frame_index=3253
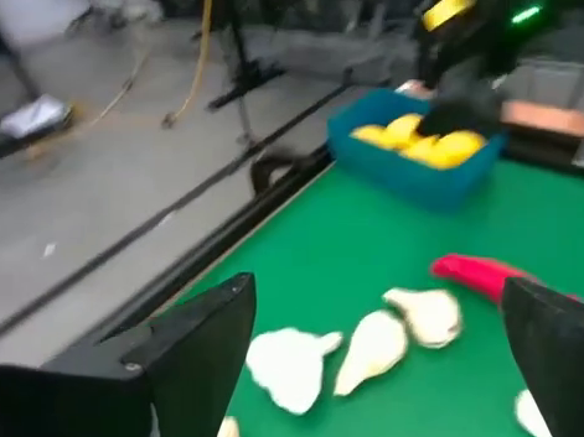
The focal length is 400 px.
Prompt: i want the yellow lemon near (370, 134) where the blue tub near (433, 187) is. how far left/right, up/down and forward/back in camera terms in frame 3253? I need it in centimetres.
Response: 6.6 cm to the right, 6.9 cm down, 4.9 cm back.

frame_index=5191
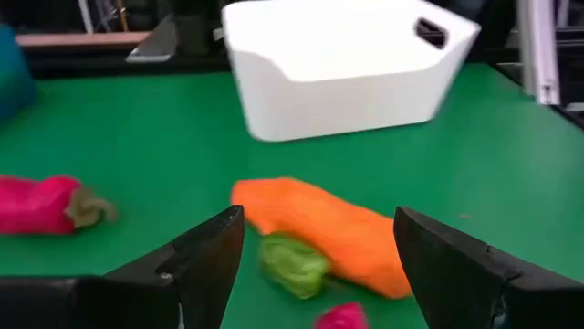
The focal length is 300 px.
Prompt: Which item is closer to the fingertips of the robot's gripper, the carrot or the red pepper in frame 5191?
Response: The carrot.

